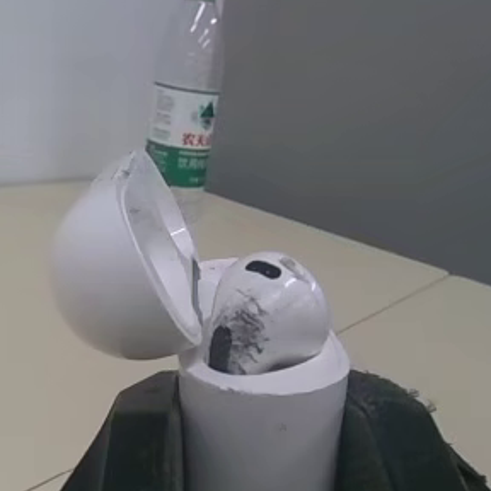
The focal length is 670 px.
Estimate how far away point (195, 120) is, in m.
0.655
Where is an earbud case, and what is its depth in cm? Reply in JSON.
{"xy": [258, 473], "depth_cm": 7.7}
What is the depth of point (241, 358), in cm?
7.6
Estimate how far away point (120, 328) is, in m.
0.076
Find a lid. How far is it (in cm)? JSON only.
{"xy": [108, 259], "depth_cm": 7.3}
